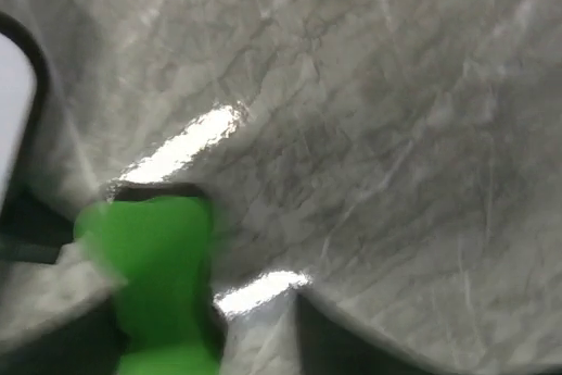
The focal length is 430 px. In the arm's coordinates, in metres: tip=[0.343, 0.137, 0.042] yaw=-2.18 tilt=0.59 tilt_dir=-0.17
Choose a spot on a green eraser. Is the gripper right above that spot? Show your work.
Green eraser: pixel (155, 241)
Going straight down, the gripper lands at: (208, 293)
Offset right in the picture: about -0.009 m
Offset up in the picture: about 0.025 m
Picture right, in the arm's axes = (cos(yaw), sin(yaw)) = (cos(-2.18), sin(-2.18)) = (-0.572, -0.820)
Picture up, in the arm's axes = (-sin(yaw), cos(yaw)) = (0.820, -0.572)
Move = offset right * picture right + offset up * picture up = -0.009 * (-0.572, -0.820) + 0.025 * (0.820, -0.572) = (0.026, -0.007) m
Target = tip + move = (0.343, 0.137) + (0.026, -0.007) = (0.369, 0.130) m
Length of the move = sqrt(0.026^2 + (-0.007)^2) = 0.027 m
Lined up (within 0.02 m)? 0.027 >= 0.02, so no
